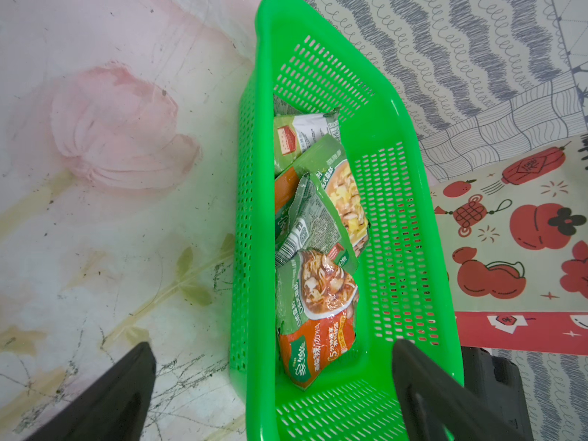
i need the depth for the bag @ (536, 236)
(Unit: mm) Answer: 294
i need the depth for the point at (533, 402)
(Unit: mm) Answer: 629
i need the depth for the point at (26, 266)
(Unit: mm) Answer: 138
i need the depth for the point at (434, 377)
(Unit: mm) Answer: 79
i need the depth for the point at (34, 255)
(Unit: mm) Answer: 141
